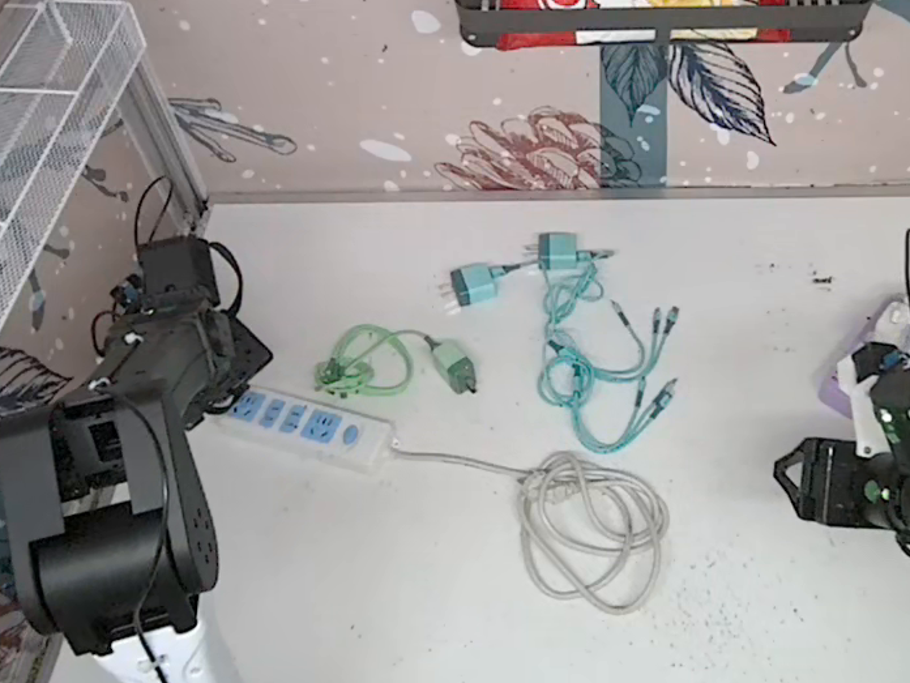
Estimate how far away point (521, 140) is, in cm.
123.9
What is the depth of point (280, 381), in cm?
106.2
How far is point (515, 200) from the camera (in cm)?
129.2
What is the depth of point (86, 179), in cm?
107.4
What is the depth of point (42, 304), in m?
0.979
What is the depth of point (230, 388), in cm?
92.0
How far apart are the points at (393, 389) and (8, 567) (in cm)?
39.7
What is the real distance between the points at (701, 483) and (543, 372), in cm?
20.9
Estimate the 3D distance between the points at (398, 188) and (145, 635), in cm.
81.9
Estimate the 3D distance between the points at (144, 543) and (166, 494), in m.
0.028
